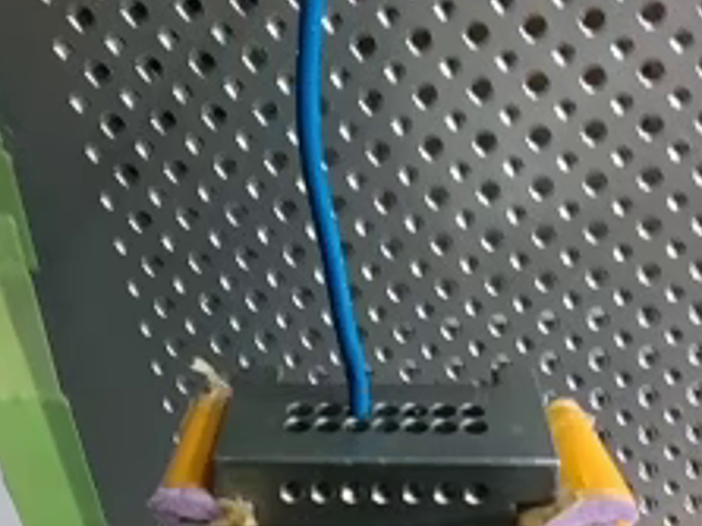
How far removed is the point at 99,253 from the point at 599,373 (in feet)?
0.710

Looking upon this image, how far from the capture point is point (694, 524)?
433mm

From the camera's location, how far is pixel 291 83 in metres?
0.359

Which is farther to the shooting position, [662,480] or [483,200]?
[662,480]

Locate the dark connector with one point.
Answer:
(382, 458)

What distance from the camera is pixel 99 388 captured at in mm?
432

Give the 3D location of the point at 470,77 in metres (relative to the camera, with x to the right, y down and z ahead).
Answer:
(0.044, -0.067, 0.345)

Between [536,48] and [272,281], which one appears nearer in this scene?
[536,48]

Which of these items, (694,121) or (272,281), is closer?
(694,121)

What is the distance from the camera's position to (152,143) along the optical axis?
371mm

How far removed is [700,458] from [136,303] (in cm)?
25.6

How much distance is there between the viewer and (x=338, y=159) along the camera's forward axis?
0.367 m

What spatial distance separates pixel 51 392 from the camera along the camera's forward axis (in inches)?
17.13

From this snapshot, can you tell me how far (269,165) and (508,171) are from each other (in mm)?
93

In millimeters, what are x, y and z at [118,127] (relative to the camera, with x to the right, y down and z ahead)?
(-91, -53, 374)

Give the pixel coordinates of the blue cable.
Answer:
[319, 168]

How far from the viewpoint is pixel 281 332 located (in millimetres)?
406

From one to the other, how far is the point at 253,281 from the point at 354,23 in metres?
0.116

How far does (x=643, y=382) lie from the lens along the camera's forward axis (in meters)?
0.400
